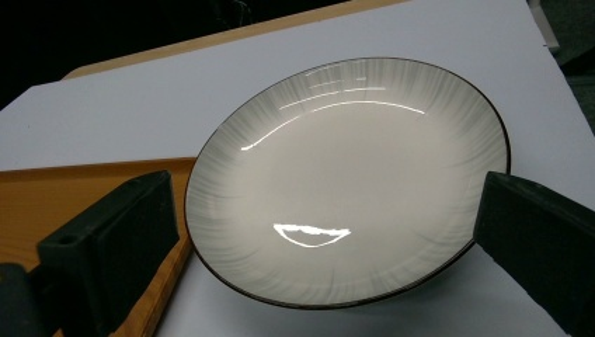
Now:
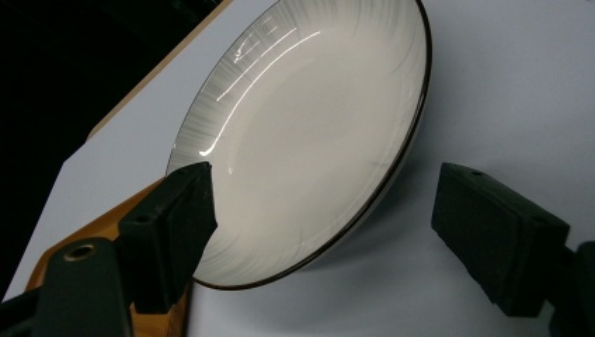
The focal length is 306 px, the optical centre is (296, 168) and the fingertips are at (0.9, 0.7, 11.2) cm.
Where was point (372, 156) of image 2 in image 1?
[425, 231]
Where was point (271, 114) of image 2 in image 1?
[315, 148]
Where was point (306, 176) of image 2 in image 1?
[342, 218]
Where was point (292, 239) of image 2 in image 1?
[322, 275]
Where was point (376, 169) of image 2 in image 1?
[430, 245]
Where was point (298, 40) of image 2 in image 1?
[362, 98]
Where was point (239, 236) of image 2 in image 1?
[258, 248]
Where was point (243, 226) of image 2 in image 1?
[266, 241]
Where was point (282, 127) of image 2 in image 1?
[324, 164]
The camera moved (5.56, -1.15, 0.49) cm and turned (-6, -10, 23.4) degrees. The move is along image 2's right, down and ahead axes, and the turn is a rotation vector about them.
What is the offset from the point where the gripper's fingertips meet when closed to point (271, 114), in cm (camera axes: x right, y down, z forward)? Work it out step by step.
Match in image 1: (315, 148)
Lens distortion: small
Without the rotation = (315, 148) rotated by (6, 10, -23.4) degrees = (352, 98)
Shift in x = 352 - 271 = 81 px
Pixels from centre = 352 - 296 = 56 px
Depth = (focal length * move right - pixels from centre * move ahead) / shift = (306 * 5.56 - 56 * 0.49) / 81 = (1701.36 - 27.44) / 81 = 1673.92 / 81 = 20.7 cm
Right of the camera = (x - centre x) * depth / focal length = (271 - 296) * 20.7 / 306 = -1.7 cm
Down from the camera = (y - centre y) * depth / focal length = (114 - 168) * 20.7 / 306 = -3.7 cm
From the fingertips = (right, down, depth) - fingertips = (-1.7, -3.7, 20.7) - (0.9, 0.7, 11.2) = (-2.6, -4.4, 9.5) cm
Would the fingertips close on that exact spot? no
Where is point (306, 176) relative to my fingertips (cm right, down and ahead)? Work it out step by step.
Match in image 1: (342, 218)
Lens distortion: small
Without the rotation = (342, 218) rotated by (6, 10, -23.4) degrees = (407, 154)
Shift in x = 407 - 306 = 101 px
Pixels from centre = 407 - 296 = 111 px
Depth = (focal length * move right - pixels from centre * move ahead) / shift = (306 * 5.56 - 111 * 0.49) / 101 = (1701.36 - 54.39) / 101 = 1646.97 / 101 = 16.3 cm
Right of the camera = (x - centre x) * depth / focal length = (306 - 296) * 16.3 / 306 = 0.5 cm
Down from the camera = (y - centre y) * depth / focal length = (176 - 168) * 16.3 / 306 = 0.4 cm
From the fingertips = (right, down, depth) - fingertips = (0.5, 0.4, 16.3) - (0.9, 0.7, 11.2) = (-0.4, -0.3, 5.1) cm
Would the fingertips close on that exact spot? no
